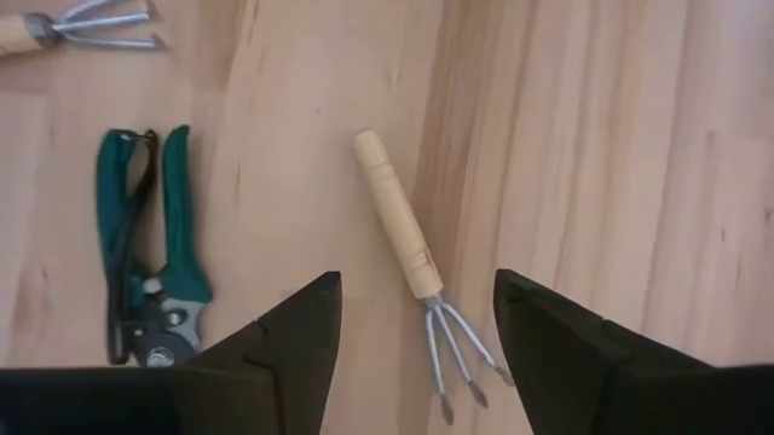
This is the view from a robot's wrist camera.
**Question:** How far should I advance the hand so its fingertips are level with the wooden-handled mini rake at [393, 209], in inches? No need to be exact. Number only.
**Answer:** 4

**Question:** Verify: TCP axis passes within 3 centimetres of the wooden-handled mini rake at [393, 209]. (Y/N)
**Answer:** Y

